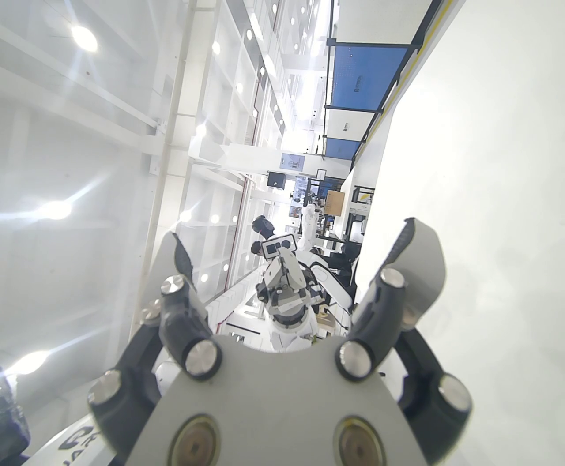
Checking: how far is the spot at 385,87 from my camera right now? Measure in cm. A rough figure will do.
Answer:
258cm.
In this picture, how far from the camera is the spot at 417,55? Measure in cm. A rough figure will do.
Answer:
205cm.
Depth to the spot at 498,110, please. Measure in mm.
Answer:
205mm.
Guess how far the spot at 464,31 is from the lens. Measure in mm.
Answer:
302mm.
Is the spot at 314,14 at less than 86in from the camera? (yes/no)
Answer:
No.
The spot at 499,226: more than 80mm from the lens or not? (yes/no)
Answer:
Yes.
